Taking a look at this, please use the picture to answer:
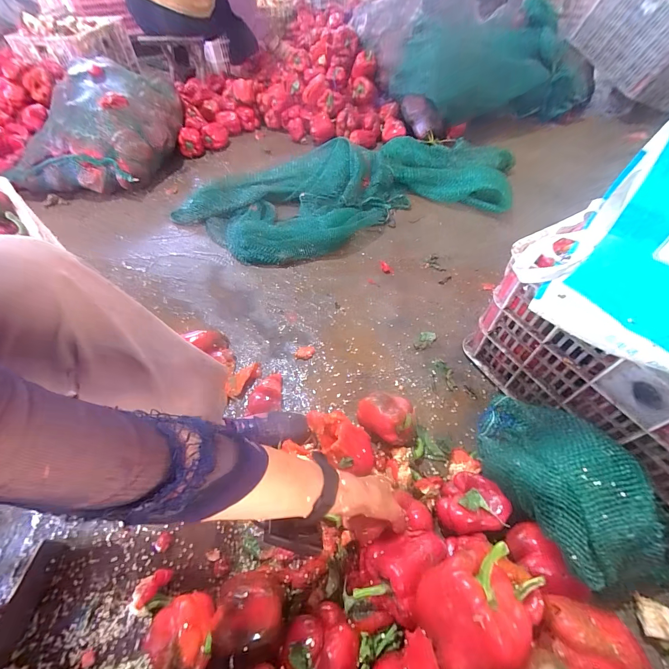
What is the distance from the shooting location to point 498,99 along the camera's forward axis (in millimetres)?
1290

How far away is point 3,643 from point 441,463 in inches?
26.80

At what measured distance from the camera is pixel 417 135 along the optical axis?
131.8 centimetres

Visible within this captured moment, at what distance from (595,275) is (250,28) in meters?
1.757

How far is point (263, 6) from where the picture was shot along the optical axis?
1761 millimetres

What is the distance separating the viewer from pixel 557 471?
414 millimetres

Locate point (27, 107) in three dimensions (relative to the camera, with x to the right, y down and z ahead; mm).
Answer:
(-1088, -804, 1137)

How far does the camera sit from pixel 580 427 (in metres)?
0.463

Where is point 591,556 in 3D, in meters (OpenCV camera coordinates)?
(0.310, 0.268, 0.386)

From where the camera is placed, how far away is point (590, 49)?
4.793 feet

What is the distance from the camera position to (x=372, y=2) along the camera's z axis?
1.337 meters

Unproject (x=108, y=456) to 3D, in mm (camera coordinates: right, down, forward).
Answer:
(-140, 76, 198)

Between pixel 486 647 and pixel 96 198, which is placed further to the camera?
pixel 96 198

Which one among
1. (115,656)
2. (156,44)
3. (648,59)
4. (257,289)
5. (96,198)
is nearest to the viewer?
(115,656)

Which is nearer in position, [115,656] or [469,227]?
[115,656]

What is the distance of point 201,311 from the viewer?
2.631 feet

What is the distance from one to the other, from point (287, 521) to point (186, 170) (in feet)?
4.098

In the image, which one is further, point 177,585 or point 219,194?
point 219,194

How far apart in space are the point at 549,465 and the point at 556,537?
8.2cm

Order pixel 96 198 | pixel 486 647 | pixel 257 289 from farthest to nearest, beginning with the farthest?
pixel 96 198
pixel 257 289
pixel 486 647

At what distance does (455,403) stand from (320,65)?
1463 mm

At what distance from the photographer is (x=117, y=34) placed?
149.0 centimetres

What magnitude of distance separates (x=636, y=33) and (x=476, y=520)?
6.621 ft
